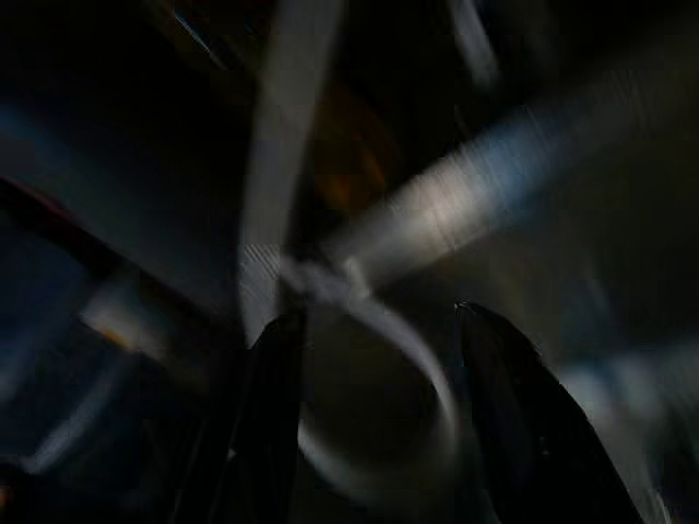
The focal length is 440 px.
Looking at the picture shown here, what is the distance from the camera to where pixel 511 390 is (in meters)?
0.076

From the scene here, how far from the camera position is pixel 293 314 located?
0.101 metres

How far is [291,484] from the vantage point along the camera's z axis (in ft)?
0.268

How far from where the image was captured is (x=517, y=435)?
0.071 m
